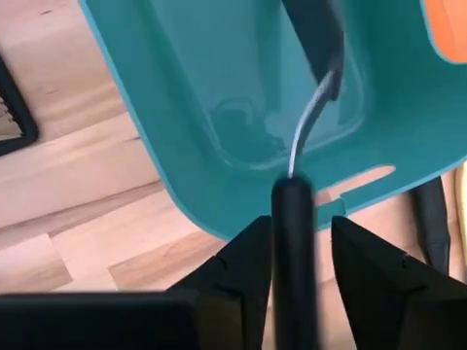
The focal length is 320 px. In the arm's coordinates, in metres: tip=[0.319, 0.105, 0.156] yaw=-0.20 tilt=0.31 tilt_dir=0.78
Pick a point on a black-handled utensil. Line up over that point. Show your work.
Black-handled utensil: pixel (292, 210)
Where the gripper would land: (303, 232)
Error right in the picture: about -0.004 m
Error up in the picture: about 0.008 m
Picture right, in the arm's axes = (cos(yaw), sin(yaw)) = (cos(-0.20), sin(-0.20)) = (0.980, -0.199)
Picture up, in the arm's axes = (-sin(yaw), cos(yaw)) = (0.199, 0.980)
Move = error right * picture right + error up * picture up = -0.004 * (0.980, -0.199) + 0.008 * (0.199, 0.980) = (-0.002, 0.009) m
New position = tip + move = (0.319, 0.105) + (-0.002, 0.009) = (0.317, 0.114) m
Distance to move = sqrt((-0.002)^2 + 0.009^2) = 0.009 m
Already lined up (within 0.02 m)? 0.009 < 0.02, so yes
